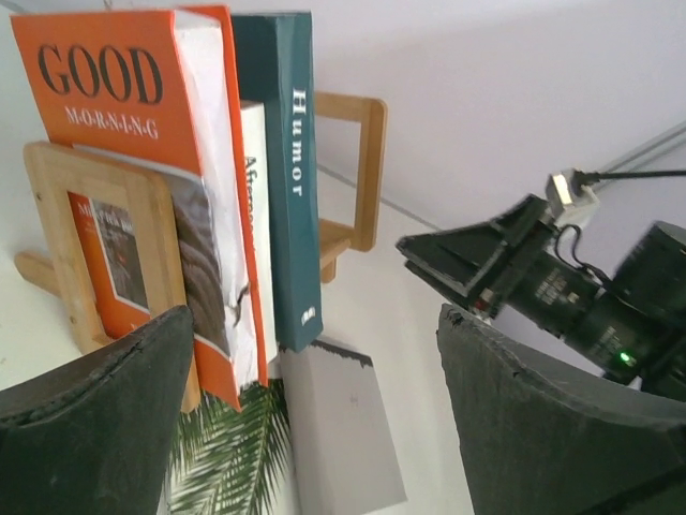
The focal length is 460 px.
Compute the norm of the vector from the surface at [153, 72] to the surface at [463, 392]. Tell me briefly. About 23 cm, straight-line.
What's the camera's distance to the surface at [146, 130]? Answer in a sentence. It's roughly 28 cm from the lens.
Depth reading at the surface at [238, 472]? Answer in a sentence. It's roughly 44 cm from the lens.
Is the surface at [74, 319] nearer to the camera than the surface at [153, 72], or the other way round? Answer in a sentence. The surface at [153, 72] is closest.
